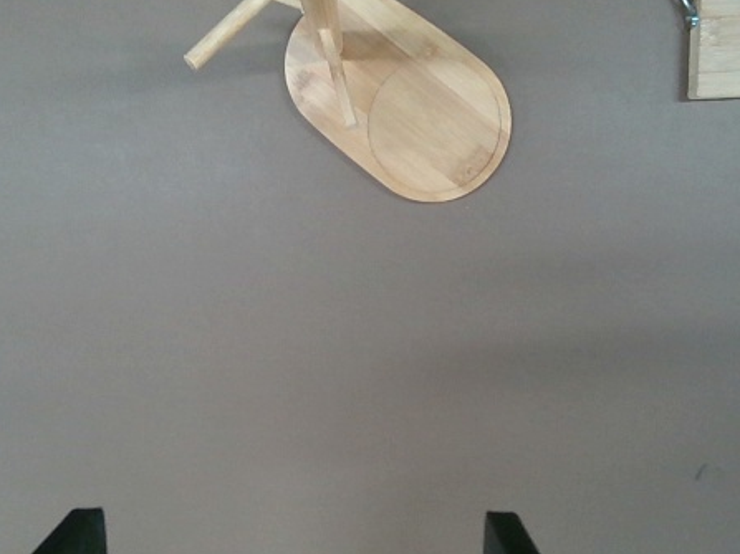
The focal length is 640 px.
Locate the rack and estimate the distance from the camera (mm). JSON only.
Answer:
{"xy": [379, 86], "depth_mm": 581}

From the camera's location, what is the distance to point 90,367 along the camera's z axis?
0.618m

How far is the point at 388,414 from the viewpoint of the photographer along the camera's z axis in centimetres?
63.0

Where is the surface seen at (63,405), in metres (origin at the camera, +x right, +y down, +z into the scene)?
(-0.308, 0.130, 0.622)

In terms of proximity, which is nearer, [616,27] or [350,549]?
[616,27]

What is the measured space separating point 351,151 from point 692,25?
1.032 ft

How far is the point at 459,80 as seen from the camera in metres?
0.581

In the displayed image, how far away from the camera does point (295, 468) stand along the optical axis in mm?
636

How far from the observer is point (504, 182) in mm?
604

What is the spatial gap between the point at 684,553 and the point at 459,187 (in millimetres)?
439

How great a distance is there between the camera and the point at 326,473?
0.637m

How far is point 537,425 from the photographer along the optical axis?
0.635 meters

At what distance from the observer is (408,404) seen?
629 mm

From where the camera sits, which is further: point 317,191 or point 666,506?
point 666,506

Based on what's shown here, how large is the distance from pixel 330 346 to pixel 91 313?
0.235 metres

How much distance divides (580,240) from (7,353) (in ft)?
1.860

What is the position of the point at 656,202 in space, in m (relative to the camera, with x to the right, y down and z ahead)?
(0.264, -0.068, 0.610)
